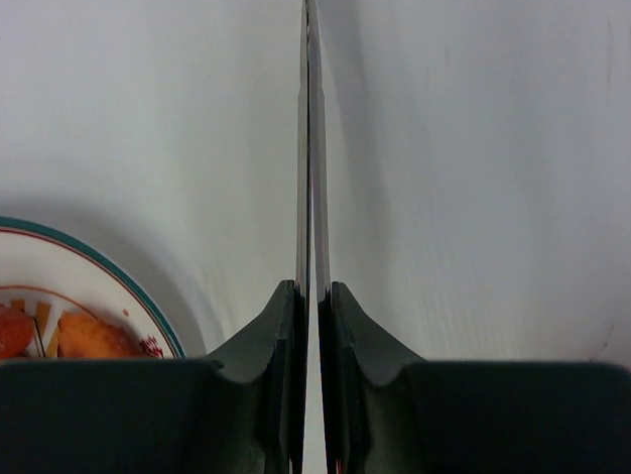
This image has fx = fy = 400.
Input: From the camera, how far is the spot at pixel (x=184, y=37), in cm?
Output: around 19cm
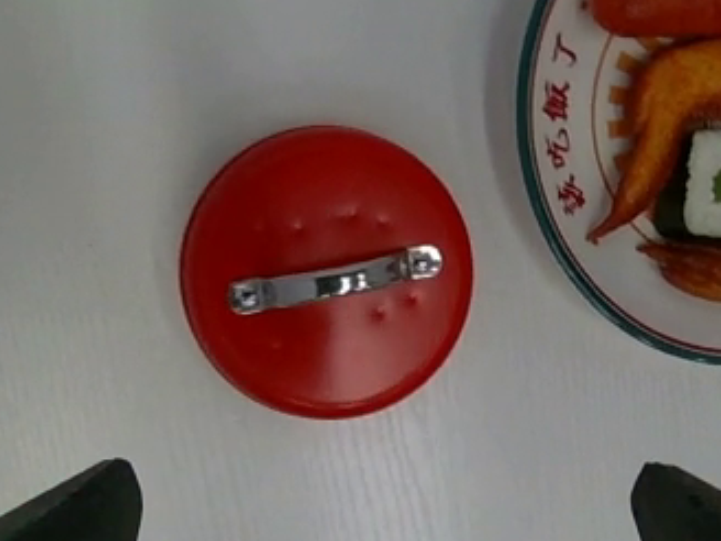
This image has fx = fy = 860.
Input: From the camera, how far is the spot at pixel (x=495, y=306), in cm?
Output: around 34cm
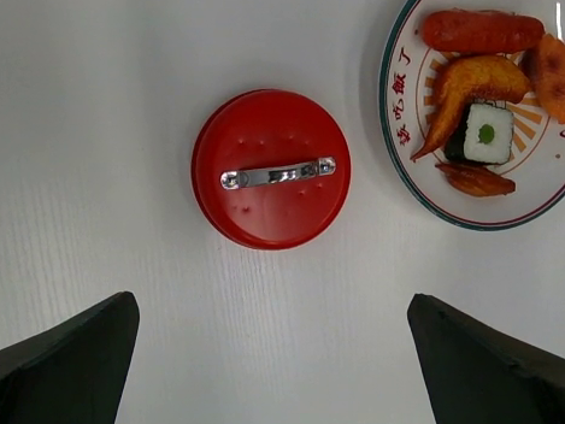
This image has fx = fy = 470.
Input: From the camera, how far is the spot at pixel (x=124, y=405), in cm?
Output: around 32cm
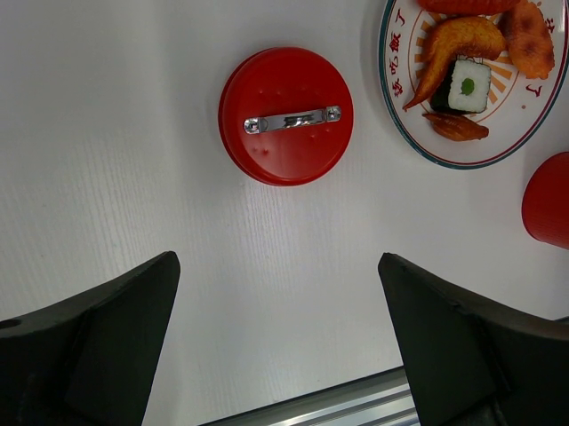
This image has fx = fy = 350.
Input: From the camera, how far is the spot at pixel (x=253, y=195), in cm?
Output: around 30cm
